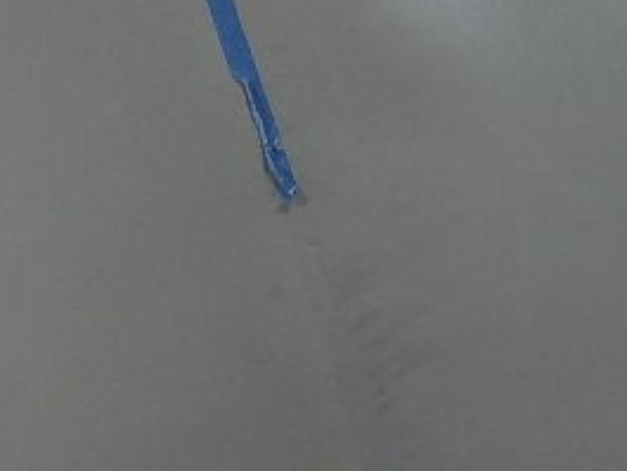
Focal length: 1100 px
Find the distance between the spot at pixel [507, 34] and the camera.
approximately 0.42 m

Give me the direct distance from the spot at pixel [453, 147] to the spot at pixel [337, 370].
approximately 0.09 m

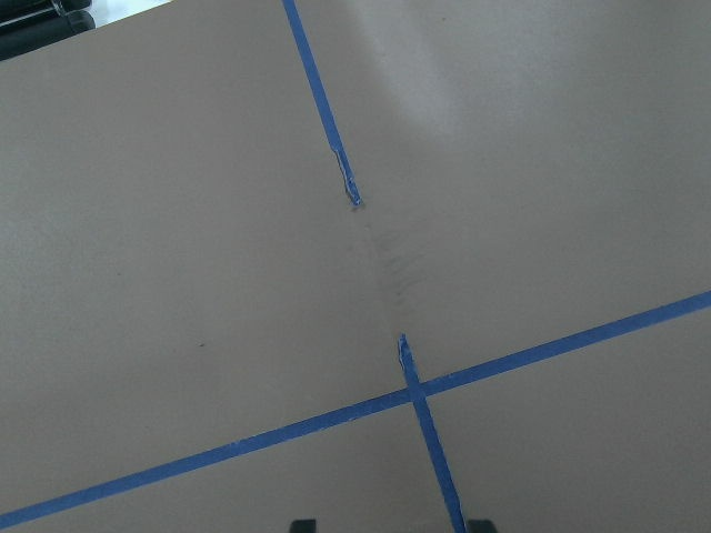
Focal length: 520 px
Find the distance between the spot at pixel [80, 461] and the camera.
approximately 0.38 m

Give me the direct distance from the spot at pixel [80, 461] to the spot at pixel [278, 138].
approximately 0.29 m

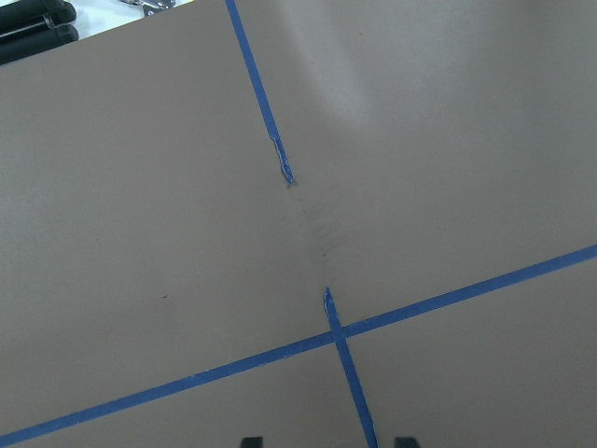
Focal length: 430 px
Find the distance between the spot at pixel [37, 28] and the camera.
approximately 0.60 m

Give me the direct distance from the spot at pixel [442, 202] to the spot at pixel [46, 333].
approximately 0.39 m

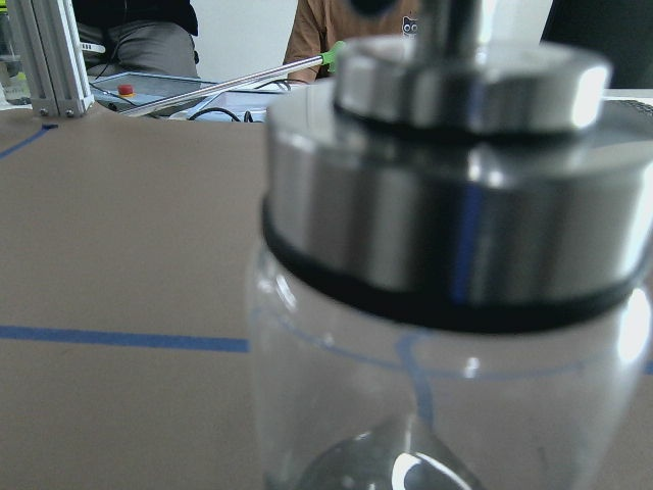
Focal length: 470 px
Find the distance between the spot at pixel [97, 415] and the camera.
approximately 0.22 m

Give me the direct distance from the spot at pixel [207, 428] to the spot at pixel [148, 315].
approximately 0.09 m

